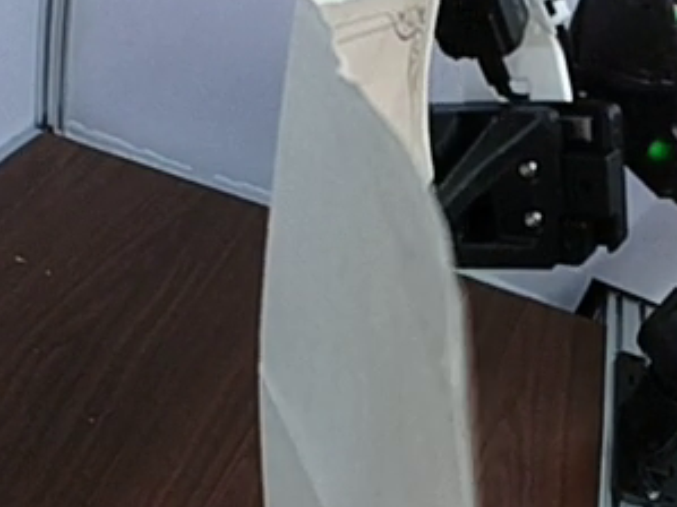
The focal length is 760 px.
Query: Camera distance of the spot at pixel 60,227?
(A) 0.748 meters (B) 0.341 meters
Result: (A) 0.748 meters
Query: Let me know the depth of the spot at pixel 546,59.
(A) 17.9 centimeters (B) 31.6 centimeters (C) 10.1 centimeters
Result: (B) 31.6 centimeters
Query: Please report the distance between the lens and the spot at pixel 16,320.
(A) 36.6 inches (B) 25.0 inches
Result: (B) 25.0 inches
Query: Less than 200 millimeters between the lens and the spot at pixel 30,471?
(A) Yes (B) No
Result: (B) No
